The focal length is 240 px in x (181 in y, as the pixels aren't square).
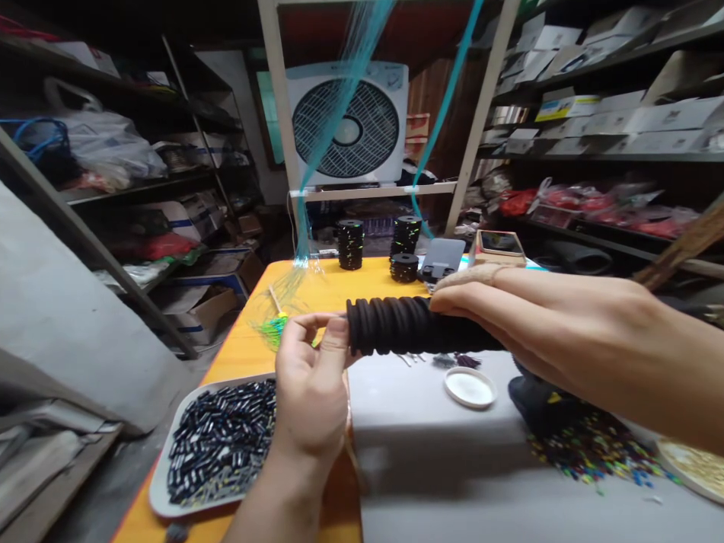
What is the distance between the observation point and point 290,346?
0.180 metres

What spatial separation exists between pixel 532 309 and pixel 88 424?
106.2 centimetres

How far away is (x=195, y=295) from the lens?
1064mm

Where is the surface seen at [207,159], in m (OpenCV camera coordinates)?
(-0.943, -0.908, 1.366)

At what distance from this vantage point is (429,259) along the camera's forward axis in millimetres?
520

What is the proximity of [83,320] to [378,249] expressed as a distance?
887mm

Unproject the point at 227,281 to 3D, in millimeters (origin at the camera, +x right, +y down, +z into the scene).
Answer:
(-674, 70, 1147)

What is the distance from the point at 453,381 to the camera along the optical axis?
11.75 inches

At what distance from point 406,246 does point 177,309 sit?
3.313 feet

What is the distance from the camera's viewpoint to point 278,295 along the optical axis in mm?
500

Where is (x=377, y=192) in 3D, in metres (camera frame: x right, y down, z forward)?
(0.037, -0.274, 0.644)

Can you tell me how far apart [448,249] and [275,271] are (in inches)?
15.82

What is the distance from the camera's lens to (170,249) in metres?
0.917

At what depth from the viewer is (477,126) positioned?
578 mm

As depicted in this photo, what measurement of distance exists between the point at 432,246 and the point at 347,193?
0.285 meters

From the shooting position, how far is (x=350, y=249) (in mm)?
570

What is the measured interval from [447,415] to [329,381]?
0.199m

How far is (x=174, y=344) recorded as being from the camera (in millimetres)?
963
